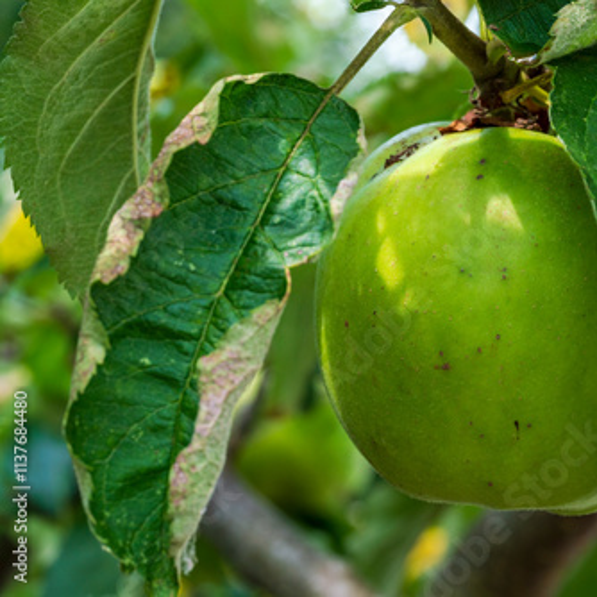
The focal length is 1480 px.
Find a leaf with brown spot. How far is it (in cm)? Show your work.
Pixel: (197, 308)
Edge pixels: (108, 547), (283, 75)
Size in the image = sqrt((283 - 108)^2 + (547 - 75)^2) = 503 px
Physical size ≈ 9.2 cm
Depth = focal length * physical size / size in the image = 1480 * 9.2 / 503 = 27.1 cm
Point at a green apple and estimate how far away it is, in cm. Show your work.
Pixel: (488, 333)
Edge pixels: (406, 158), (578, 512)
Size in the image = sqrt((578 - 406)^2 + (512 - 158)^2) = 394 px
Physical size ≈ 7.6 cm
Depth = focal length * physical size / size in the image = 1480 * 7.6 / 394 = 28.5 cm
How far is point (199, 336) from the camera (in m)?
0.272
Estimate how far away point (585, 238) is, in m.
0.285
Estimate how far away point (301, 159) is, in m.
0.286
